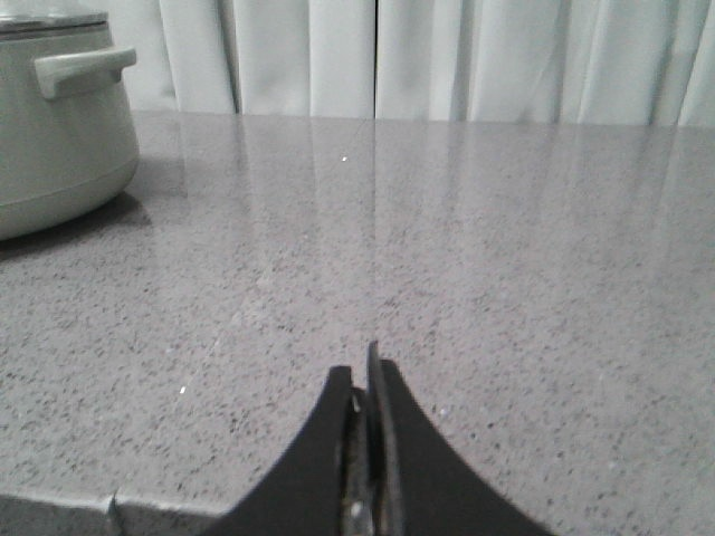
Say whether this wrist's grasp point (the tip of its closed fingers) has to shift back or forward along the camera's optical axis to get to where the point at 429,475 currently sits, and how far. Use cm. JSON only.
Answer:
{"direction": "back", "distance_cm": 4.3}

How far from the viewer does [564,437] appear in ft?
0.720

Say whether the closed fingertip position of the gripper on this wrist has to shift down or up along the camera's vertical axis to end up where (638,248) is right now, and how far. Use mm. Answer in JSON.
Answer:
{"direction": "up", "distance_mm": 36}

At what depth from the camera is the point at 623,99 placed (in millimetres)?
702

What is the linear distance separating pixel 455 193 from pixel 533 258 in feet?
0.430

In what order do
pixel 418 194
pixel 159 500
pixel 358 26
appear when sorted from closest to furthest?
pixel 159 500, pixel 418 194, pixel 358 26

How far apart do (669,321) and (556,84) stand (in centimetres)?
49.2

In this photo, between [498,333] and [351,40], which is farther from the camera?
[351,40]

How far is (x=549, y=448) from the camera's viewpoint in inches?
8.43

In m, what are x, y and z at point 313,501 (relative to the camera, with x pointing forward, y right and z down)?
(0.068, -0.005, 0.030)

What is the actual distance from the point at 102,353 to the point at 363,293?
14.1cm

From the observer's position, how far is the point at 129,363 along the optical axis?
263 mm

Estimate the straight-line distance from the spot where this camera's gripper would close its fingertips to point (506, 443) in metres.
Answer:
0.122

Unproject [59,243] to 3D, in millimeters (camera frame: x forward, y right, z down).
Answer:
(387, -205, -8)

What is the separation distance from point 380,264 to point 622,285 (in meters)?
0.146

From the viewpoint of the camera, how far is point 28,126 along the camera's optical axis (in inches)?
13.71

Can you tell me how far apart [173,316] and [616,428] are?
0.221 metres

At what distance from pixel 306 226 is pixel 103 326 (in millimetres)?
167

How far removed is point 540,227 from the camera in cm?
41.1

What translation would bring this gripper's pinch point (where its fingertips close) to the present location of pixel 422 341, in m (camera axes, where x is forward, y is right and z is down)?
(0.162, 0.032, 0.012)

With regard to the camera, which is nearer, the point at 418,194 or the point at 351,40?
the point at 418,194

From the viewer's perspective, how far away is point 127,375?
254 millimetres

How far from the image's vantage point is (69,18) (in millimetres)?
366

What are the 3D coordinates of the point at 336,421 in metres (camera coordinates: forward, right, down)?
(0.088, -0.003, 0.027)

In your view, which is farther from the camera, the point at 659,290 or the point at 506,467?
the point at 659,290

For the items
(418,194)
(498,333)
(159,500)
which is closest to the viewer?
(159,500)

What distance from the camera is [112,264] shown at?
1.174 feet
